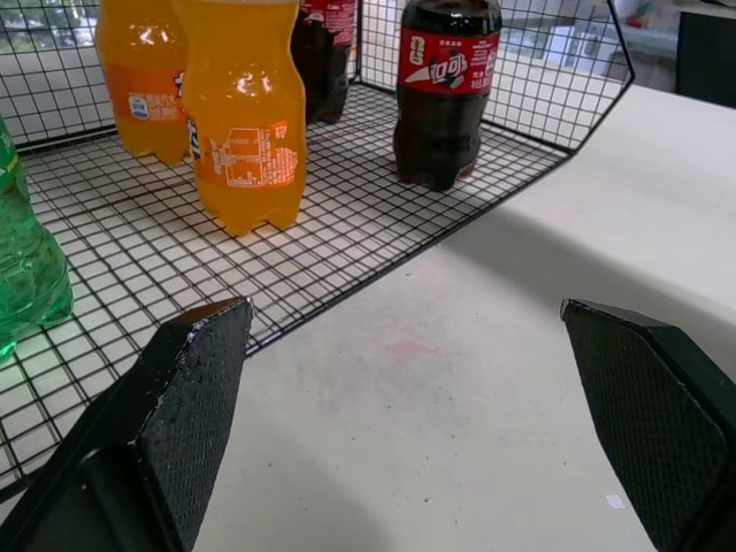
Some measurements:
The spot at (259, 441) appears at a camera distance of 16.0 centimetres.
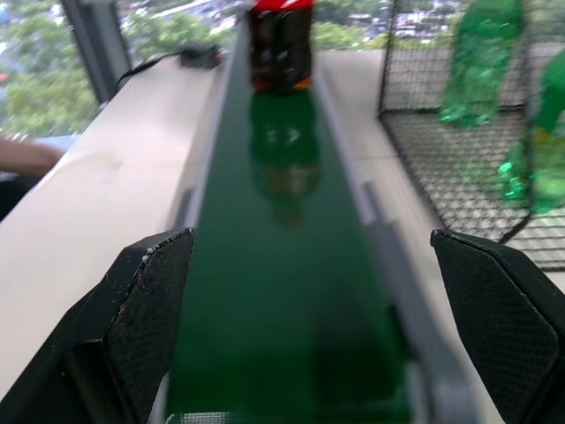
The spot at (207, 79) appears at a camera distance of 51.8 centimetres.
